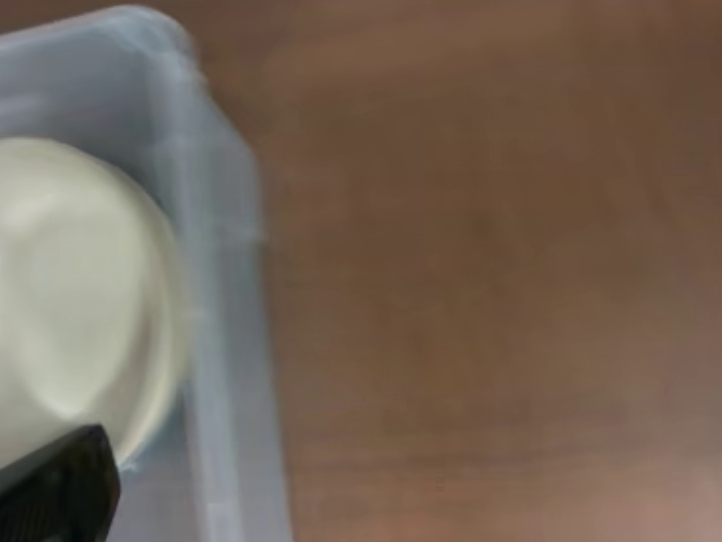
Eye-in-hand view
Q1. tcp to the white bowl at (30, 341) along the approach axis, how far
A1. 26.0 centimetres

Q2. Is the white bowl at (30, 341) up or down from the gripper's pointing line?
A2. down

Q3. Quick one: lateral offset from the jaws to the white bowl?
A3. 25.0 centimetres to the left

